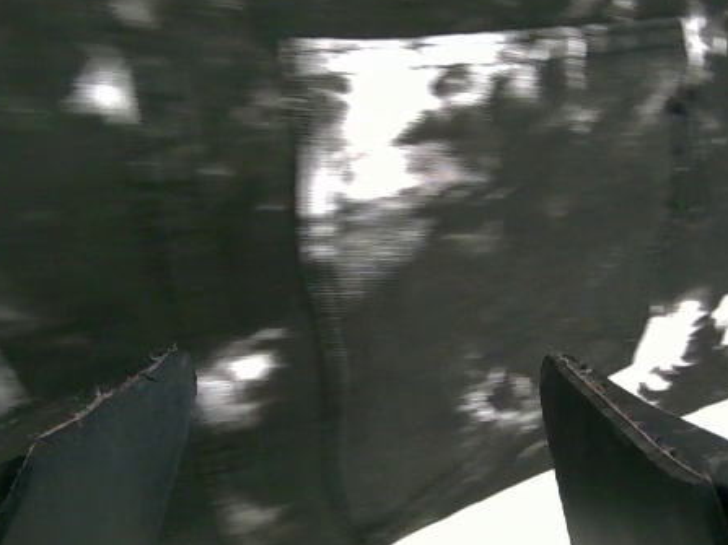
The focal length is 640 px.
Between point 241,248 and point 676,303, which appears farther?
point 676,303

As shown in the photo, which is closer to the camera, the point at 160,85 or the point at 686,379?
the point at 160,85

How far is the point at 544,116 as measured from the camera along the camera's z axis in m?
0.21

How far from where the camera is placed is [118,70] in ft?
0.54

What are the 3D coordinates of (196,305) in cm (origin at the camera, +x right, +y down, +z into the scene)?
(-4.9, 1.0, 18.8)

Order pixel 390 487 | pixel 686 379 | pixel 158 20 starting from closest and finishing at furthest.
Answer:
pixel 158 20 < pixel 390 487 < pixel 686 379

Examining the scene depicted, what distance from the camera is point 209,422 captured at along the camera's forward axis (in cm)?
20.2

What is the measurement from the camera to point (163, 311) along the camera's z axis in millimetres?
186

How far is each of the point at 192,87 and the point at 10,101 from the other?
0.142 feet

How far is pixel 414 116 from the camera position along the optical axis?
0.19 m

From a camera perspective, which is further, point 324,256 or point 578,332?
point 578,332

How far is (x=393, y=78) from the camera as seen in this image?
0.19m

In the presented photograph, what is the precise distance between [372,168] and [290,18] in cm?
4.7

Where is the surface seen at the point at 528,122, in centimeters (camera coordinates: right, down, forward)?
(5.4, -4.9, 21.1)

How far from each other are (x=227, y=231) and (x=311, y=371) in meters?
0.05

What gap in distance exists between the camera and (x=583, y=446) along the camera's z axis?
0.376 ft

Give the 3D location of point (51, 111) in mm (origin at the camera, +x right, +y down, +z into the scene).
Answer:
(-77, -40, 161)

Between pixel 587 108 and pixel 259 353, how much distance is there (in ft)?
0.45

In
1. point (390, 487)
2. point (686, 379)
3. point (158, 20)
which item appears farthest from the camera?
point (686, 379)

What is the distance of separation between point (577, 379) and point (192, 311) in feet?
0.37

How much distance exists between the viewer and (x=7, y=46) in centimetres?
15.5

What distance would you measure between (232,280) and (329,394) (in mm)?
52

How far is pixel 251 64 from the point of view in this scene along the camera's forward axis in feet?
0.57
